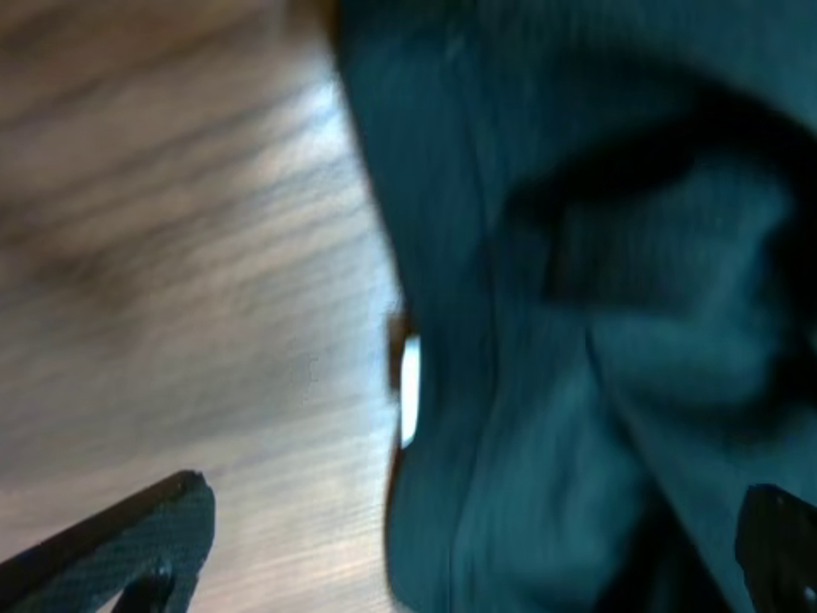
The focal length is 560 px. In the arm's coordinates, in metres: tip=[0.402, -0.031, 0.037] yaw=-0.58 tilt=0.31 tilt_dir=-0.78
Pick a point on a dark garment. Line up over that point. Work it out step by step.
Dark garment: pixel (698, 181)
Spot straight below the gripper: (421, 368)
Gap right in the image: about 0.051 m
Gap up in the image: about 0.046 m
Image right, in the arm's axes = (cos(yaw), sin(yaw)) = (cos(-0.58), sin(-0.58)) = (0.836, -0.548)
Image up, in the arm's axes = (-sin(yaw), cos(yaw)) = (0.548, 0.836)
Move = gap right * image right + gap up * image up = 0.051 * (0.836, -0.548) + 0.046 * (0.548, 0.836) = (0.068, 0.011) m
New position = tip + move = (0.402, -0.031) + (0.068, 0.011) = (0.470, -0.020) m
Distance to move = sqrt(0.068^2 + 0.011^2) = 0.069 m
Lined up before moving (within 0.02 m)? 0.069 >= 0.02, so no
